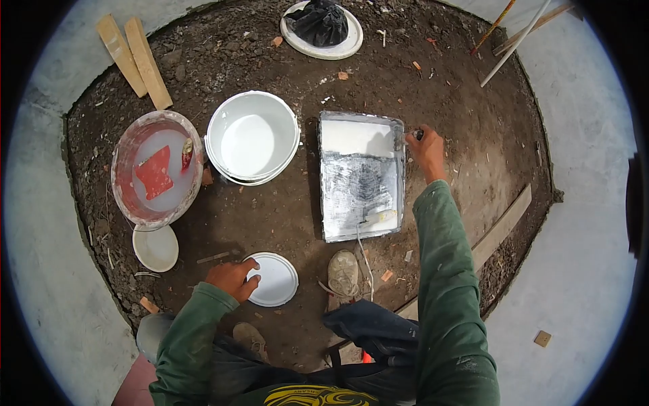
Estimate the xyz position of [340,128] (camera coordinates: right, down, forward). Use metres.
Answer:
(0.050, -0.226, 0.583)

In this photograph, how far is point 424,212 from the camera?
39.0 cm

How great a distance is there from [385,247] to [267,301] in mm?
421

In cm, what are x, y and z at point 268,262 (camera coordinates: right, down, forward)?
(-15.4, 16.0, 55.6)

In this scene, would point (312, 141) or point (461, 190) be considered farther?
point (461, 190)

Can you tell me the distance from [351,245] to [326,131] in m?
0.35

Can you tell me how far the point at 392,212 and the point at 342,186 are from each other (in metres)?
0.18

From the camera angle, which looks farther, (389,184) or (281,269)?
(389,184)

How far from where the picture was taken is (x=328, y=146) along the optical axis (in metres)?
0.58

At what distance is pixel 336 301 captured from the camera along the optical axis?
1.850 ft

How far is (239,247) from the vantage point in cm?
55.0

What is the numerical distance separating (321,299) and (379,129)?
58.3 cm

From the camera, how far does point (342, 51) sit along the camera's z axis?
57.6 cm

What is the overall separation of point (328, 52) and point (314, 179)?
445mm

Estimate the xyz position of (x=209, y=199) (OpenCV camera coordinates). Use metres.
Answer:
(-0.316, -0.015, 0.516)

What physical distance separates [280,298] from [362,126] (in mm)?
576

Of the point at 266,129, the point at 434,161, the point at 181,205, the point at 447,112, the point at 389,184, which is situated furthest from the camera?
the point at 447,112

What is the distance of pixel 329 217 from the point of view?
58.5cm

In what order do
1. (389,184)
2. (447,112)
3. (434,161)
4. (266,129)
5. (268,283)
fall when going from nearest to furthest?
(434,161), (266,129), (268,283), (389,184), (447,112)

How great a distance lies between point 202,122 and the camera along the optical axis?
19.43 inches

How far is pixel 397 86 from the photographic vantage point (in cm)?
66.1

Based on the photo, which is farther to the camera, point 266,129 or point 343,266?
point 343,266

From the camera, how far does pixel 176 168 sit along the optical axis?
0.40 meters
